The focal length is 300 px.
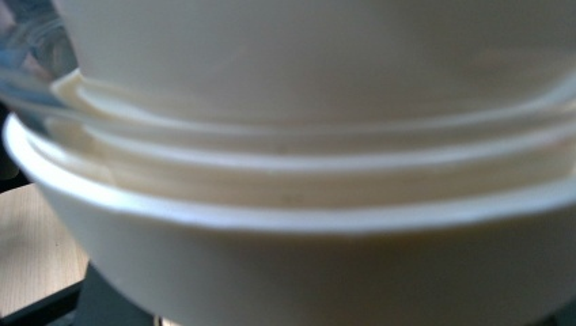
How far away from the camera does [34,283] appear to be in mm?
239

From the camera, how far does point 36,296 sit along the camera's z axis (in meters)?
0.228

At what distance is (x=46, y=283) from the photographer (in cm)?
23.9

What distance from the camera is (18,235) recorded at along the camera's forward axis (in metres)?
0.287

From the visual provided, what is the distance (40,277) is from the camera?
24.3 centimetres

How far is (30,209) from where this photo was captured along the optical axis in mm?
320

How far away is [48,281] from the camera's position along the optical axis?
239 mm
